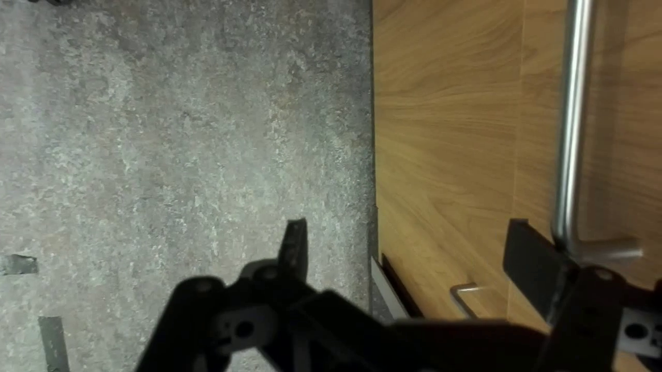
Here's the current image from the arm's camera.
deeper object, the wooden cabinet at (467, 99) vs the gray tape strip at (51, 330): the gray tape strip
